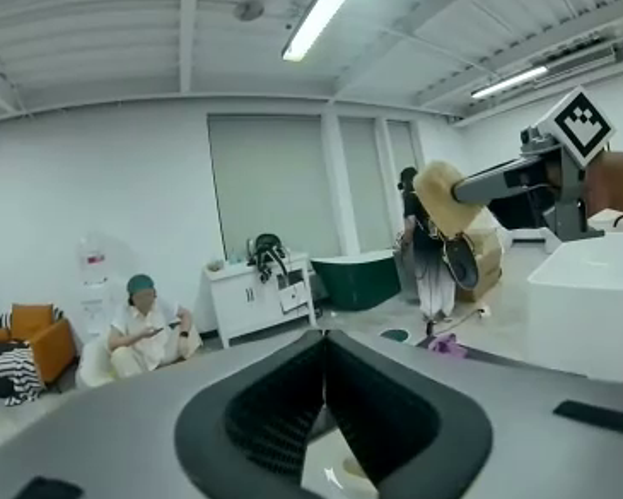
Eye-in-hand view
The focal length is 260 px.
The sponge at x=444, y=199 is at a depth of 0.29 meters.
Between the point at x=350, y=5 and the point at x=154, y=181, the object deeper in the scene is the point at x=154, y=181.
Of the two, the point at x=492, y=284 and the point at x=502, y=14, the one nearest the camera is the point at x=502, y=14.
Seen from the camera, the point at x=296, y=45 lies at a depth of 1.63 meters.
